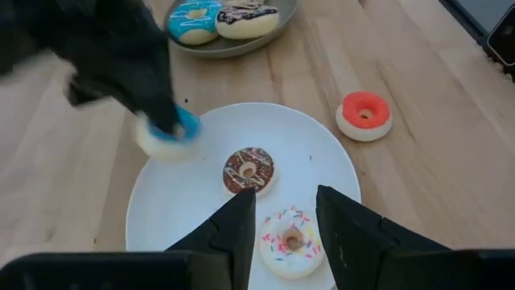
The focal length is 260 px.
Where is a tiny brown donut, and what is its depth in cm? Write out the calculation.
Pixel: (249, 169)
Edge pixels: (223, 172), (274, 172)
Apparent span = 274 - 223 = 51 px
Actual span: about 4.5 cm
Depth = focal length * actual span / apparent span = 260 * 4.5 / 51 = 22.9 cm
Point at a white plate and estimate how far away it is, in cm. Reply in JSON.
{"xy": [179, 194], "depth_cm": 24.4}
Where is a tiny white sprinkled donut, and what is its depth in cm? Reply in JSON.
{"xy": [292, 253], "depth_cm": 18.4}
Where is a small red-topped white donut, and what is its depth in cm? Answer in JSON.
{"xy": [364, 115], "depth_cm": 24.5}
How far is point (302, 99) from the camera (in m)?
0.285
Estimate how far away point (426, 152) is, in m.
0.228
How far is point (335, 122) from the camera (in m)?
0.262
